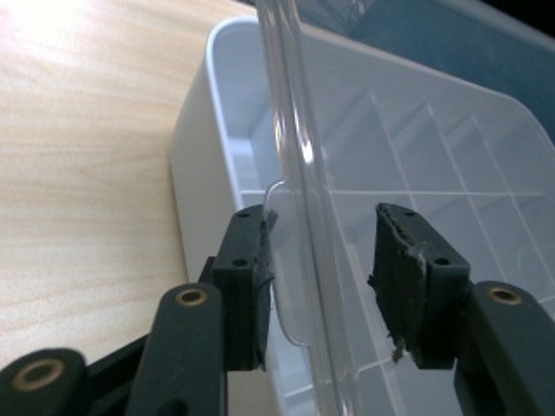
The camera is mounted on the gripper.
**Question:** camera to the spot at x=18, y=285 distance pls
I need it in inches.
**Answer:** That's 6.1 in.

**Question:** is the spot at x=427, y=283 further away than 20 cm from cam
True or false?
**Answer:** false

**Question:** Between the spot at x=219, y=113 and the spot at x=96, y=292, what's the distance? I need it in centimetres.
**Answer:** Straight line: 9.6 cm.

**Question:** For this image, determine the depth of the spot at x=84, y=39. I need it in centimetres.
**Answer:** It's about 21.7 cm away.

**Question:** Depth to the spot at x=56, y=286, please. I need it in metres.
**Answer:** It's 0.161 m away.

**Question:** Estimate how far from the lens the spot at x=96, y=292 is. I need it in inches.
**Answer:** It's roughly 6.6 in from the lens.

